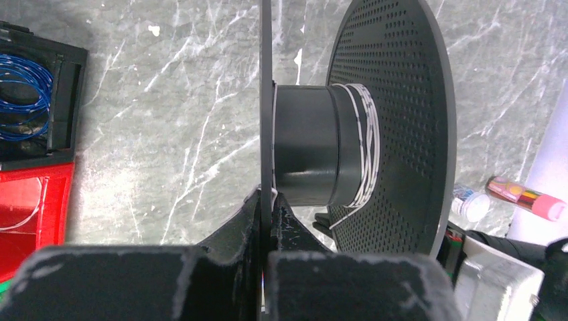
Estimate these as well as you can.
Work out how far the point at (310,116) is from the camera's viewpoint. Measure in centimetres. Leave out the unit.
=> 14.5
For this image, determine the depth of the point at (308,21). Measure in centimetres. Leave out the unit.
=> 37.7
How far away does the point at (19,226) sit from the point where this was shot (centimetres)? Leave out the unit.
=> 32.6
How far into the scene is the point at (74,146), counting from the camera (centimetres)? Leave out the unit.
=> 31.1
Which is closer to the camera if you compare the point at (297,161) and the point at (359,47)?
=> point at (297,161)
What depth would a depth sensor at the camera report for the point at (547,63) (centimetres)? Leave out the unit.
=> 56.2
